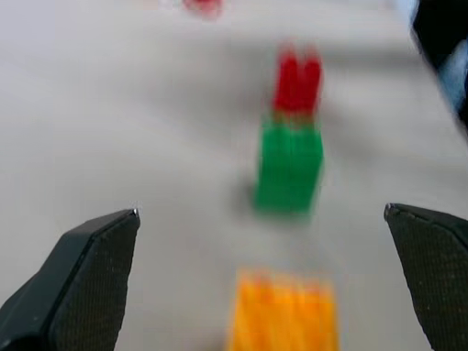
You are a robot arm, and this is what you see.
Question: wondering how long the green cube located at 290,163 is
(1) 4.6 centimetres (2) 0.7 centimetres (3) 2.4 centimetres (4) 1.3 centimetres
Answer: 1

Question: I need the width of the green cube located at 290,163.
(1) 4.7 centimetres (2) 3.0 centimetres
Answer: 2

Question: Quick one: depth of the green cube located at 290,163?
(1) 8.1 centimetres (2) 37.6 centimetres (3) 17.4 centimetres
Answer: 3

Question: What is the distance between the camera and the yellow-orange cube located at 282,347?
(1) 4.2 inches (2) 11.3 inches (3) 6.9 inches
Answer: 1

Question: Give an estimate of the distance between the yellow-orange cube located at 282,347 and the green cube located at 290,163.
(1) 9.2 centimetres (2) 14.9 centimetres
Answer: 1

